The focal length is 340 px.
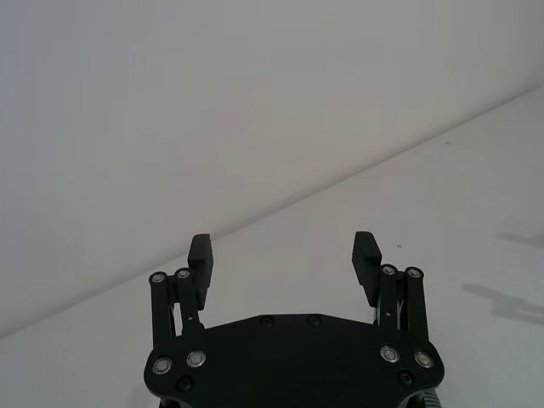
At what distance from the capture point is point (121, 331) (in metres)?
0.294

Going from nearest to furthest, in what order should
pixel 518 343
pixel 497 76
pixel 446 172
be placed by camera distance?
pixel 518 343 → pixel 446 172 → pixel 497 76

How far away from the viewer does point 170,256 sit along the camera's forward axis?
1.310ft

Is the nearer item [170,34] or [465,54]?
[170,34]

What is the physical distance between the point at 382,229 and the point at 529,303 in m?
0.149

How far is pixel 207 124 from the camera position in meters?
0.365

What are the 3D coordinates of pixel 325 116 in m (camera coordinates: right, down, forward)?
(0.076, -0.123, 0.464)

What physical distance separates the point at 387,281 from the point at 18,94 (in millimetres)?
298

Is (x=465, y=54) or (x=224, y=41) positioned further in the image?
(x=465, y=54)

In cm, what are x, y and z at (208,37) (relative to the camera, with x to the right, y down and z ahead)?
(-6.2, -16.5, 32.7)

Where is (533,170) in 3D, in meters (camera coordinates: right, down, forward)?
(0.365, -0.049, 0.461)

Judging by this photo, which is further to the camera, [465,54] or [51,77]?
[465,54]

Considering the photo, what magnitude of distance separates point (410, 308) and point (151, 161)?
0.968 ft

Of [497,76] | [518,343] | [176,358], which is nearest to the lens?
[176,358]

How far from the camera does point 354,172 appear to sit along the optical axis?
53.1cm

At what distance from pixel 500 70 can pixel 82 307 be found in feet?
2.632

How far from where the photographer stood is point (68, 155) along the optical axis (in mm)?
297

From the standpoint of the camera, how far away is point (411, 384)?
87 mm

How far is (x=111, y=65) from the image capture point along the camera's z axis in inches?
11.35

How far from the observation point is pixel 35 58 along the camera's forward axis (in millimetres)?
256

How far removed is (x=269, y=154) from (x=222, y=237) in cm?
12.2

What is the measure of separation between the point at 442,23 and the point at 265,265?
46.3cm

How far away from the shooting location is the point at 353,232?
0.385 metres
